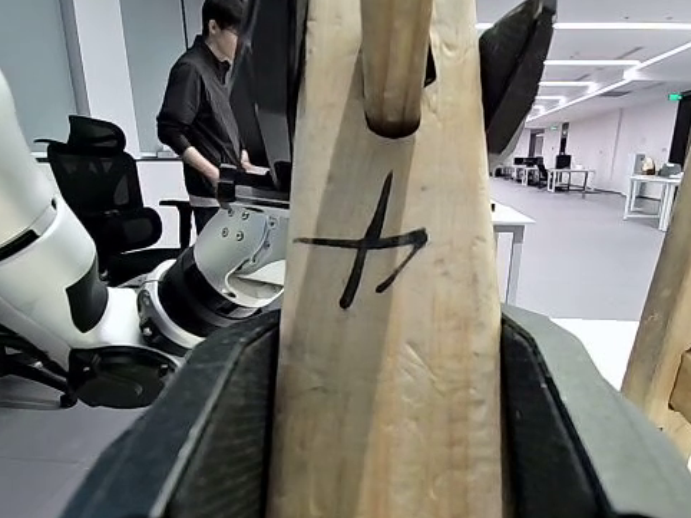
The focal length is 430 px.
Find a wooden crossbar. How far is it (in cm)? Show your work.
Location: (399, 15)
Edges: (361, 33), (429, 33)
Size in the image = 429 - 361 = 68 px
Physical size ≈ 1.1 cm
Depth = focal length * physical size / size in the image = 430 * 1.1 / 68 = 7.0 cm
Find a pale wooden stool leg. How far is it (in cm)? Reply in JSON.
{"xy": [379, 402], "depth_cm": 7.5}
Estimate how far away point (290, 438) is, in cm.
7.6
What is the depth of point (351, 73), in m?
0.092
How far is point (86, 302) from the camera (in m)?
0.296
